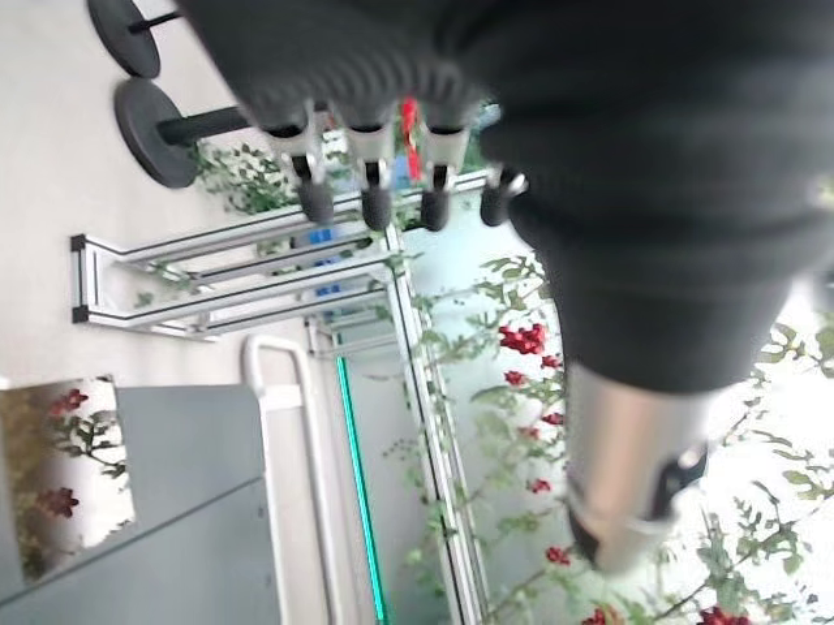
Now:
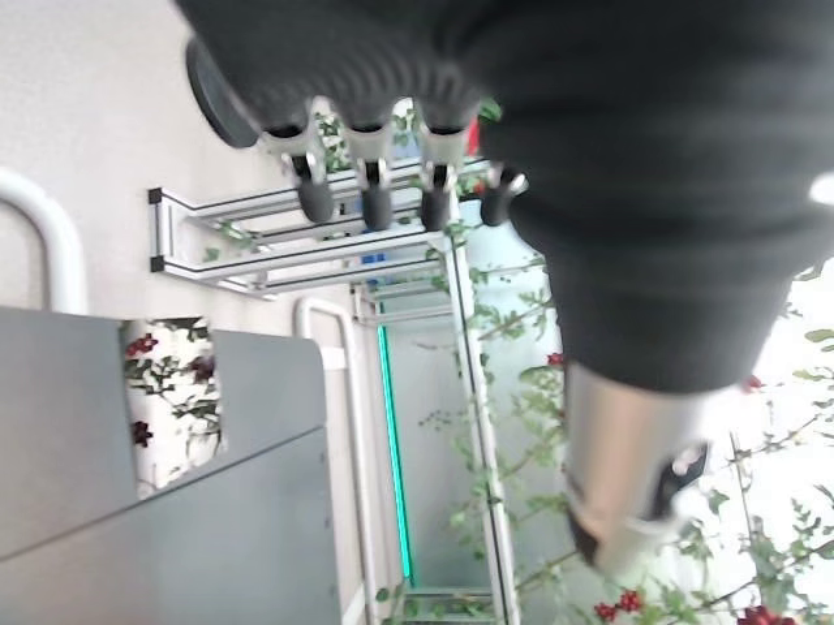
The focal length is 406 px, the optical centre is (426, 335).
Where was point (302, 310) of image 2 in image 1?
[251, 349]
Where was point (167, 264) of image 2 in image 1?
[91, 314]
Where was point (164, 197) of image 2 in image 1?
[88, 243]
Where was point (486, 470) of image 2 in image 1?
[440, 502]
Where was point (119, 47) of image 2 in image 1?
[36, 95]
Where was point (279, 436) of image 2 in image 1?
[205, 495]
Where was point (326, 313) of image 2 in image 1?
[278, 349]
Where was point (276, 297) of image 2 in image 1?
[220, 338]
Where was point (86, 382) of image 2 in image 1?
out of view
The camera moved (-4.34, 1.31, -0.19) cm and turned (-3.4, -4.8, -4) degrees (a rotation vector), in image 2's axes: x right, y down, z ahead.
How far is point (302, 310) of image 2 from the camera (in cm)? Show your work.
Same point in image 1: (251, 349)
Lens distortion: small
Corrected for the turn = (251, 349) rotated by (3.4, 4.8, 4) degrees = (290, 314)
Shift in x = 290 − 302 = -12 px
Pixels from centre = 290 − 426 = -136 px
Depth = (focal length × move right − pixels from centre × move ahead) / shift = (406 × (-4.34) − (-136) × (-0.19)) / (-12) = (-1762.04 − 25.84) / (-12) = -1787.88 / (-12) = 149.0 cm
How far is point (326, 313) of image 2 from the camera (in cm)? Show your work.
Same point in image 1: (278, 349)
Lens distortion: small
Corrected for the turn = (278, 349) rotated by (3.4, 4.8, 4) degrees = (316, 316)
Shift in x = 316 − 326 = -10 px
Pixels from centre = 316 − 426 = -110 px
Depth = (focal length × move right − pixels from centre × move ahead) / shift = (406 × (-4.34) − (-110) × (-0.19)) / (-10) = (-1762.04 − 20.9) / (-10) = -1782.94 / (-10) = 178.3 cm
